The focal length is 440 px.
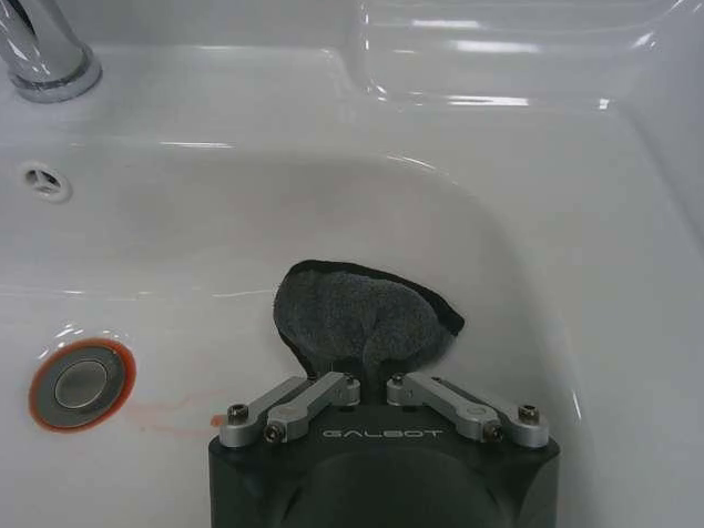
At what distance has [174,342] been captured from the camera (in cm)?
28.2

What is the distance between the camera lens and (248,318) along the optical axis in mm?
282

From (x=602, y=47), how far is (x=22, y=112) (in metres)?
0.35

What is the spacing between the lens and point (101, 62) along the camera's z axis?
0.27 metres

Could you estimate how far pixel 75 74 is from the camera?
26.1 centimetres

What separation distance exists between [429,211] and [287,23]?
0.16m

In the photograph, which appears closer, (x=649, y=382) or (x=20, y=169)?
(x=649, y=382)

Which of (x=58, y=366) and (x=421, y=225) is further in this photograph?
(x=58, y=366)

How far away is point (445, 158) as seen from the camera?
0.793 ft

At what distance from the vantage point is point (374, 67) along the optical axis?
268 millimetres

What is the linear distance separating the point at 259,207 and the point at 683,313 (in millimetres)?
218

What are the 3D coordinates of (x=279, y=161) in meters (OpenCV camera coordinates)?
(-0.042, -0.059, 0.251)

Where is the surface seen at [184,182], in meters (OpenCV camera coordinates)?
(-0.101, -0.049, 0.260)

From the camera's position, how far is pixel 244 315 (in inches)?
11.09

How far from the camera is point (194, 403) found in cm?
26.9

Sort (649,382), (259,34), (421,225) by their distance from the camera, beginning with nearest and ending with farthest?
(649,382) → (421,225) → (259,34)

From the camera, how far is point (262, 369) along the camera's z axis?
10.80 inches

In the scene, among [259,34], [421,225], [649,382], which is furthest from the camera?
[259,34]

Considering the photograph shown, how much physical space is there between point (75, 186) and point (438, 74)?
233mm

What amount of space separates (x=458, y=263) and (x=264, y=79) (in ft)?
0.54

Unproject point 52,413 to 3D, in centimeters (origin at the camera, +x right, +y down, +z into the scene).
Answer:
(-19.0, 9.5, 26.9)

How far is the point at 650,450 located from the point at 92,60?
350mm

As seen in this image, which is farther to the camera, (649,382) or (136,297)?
(136,297)
